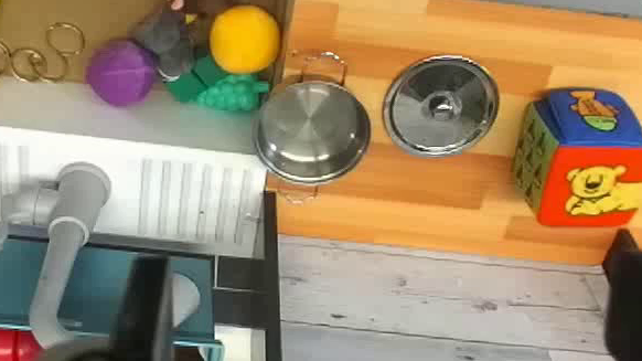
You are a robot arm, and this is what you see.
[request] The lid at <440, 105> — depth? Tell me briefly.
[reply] Its depth is about 68.8 cm.
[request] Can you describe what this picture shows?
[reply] It is a top-down view of a toy kitchen with a grey faucet, a metal pot and its lid on a wood-patterned counter, a colorful soft cube, and a bin of small toys.
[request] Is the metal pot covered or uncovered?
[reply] Uncovered
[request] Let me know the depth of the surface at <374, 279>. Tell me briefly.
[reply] Somewhere near 71.2 cm.
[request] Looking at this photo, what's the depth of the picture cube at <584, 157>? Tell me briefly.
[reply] Estimated at 63.7 cm.
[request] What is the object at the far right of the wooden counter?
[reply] It is a soft toy cube with colorful animal pictures on its sides.
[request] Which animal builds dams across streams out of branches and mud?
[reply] Beavers build dams across streams out of branches and mud.
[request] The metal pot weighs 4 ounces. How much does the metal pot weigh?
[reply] 4 ounces
